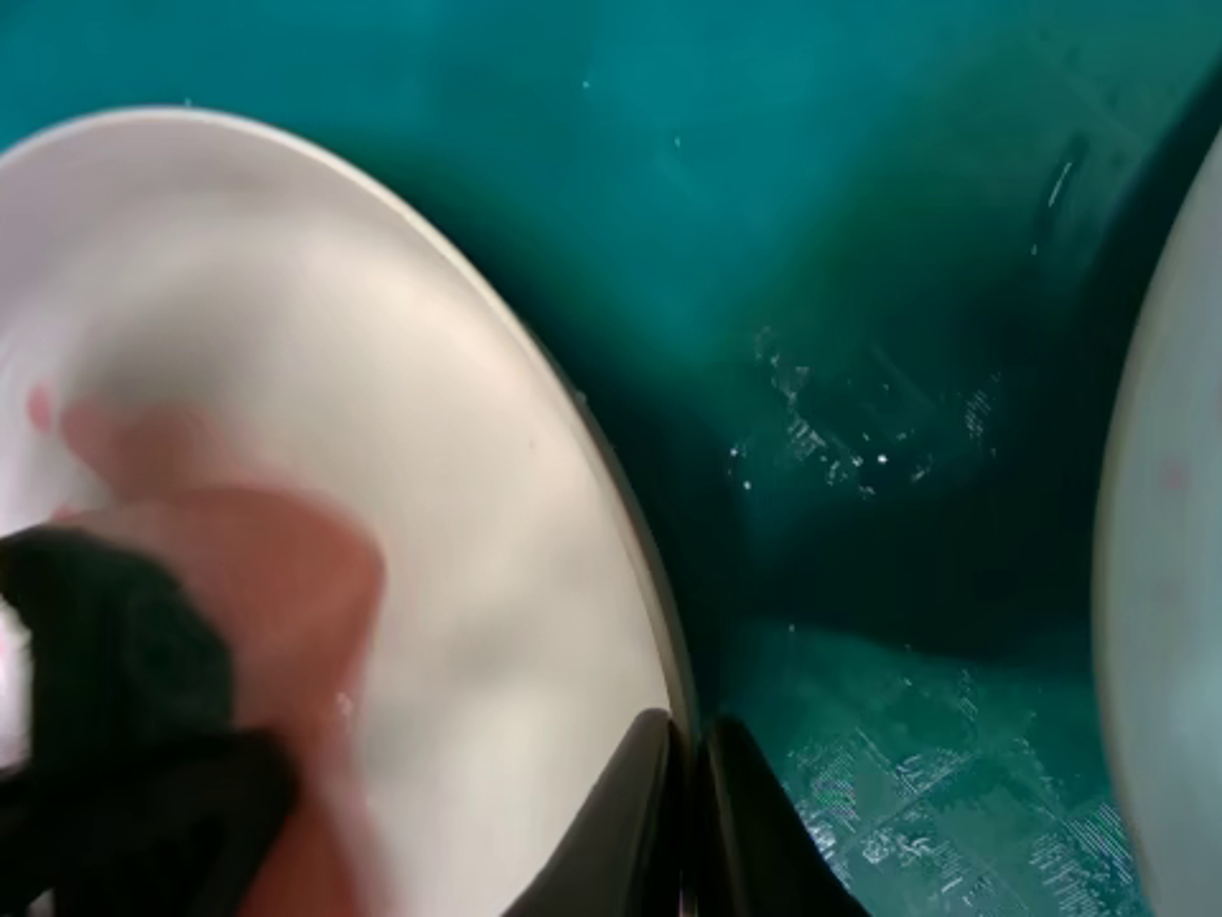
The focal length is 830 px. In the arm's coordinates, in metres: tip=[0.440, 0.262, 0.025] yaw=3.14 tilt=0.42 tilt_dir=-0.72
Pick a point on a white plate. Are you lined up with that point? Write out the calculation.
White plate: at (169, 255)
Where the gripper would land: (732, 687)
Gap right in the picture ~ -0.098 m
Gap up in the picture ~ 0.061 m
Picture right, in the arm's axes = (cos(yaw), sin(yaw)) = (cos(3.14), sin(3.14)) = (-1.000, 0.002)
Picture up, in the arm's axes = (-sin(yaw), cos(yaw)) = (-0.002, -1.000)
Move = gap right * picture right + gap up * picture up = -0.098 * (-1.000, 0.002) + 0.061 * (-0.002, -1.000) = (0.098, -0.061) m
Goal = tip + move = (0.440, 0.262) + (0.098, -0.061) = (0.538, 0.201) m
Length of the move = sqrt(0.098**2 + (-0.061)**2) = 0.115 m
Lined up (within 0.02 m)? 0.115 >= 0.02, so no
